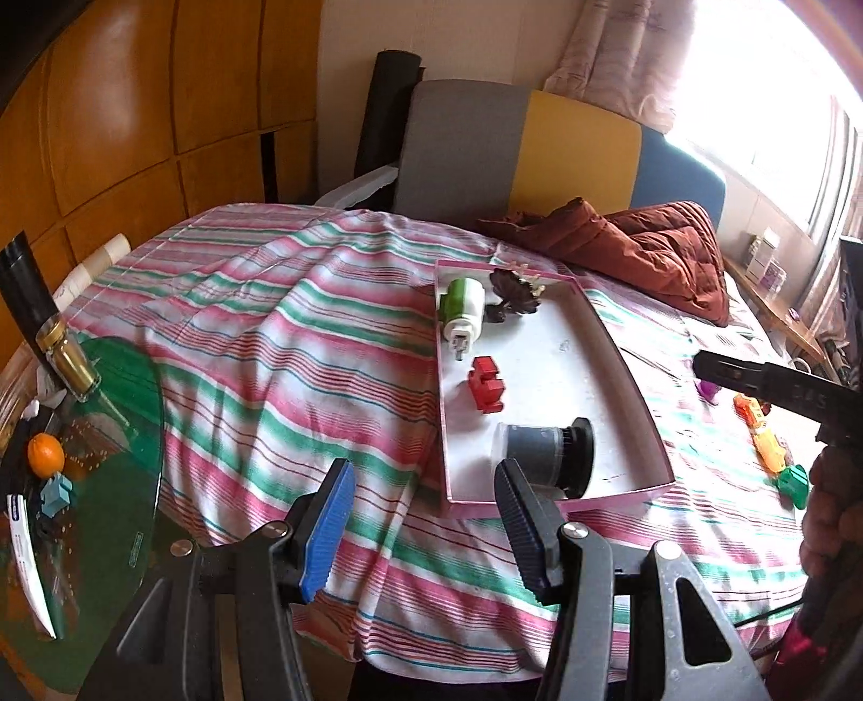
Suppose a robot drags the pink-rimmed tray @ (575, 373) a little to the left. Relative to the image, is that away from the centre or toward the centre?
Toward the centre.
If a point cloud filter discards everything beyond a cutoff distance, which of the dark lens-like cylinder @ (550, 452) or the green-white cylinder @ (461, 310) could survive while the other is cut?
The dark lens-like cylinder.
If x were measured leftward from the right edge, which of the pink-rimmed tray @ (575, 373) and the image centre would have the higher x, the centre or the object?
The centre.
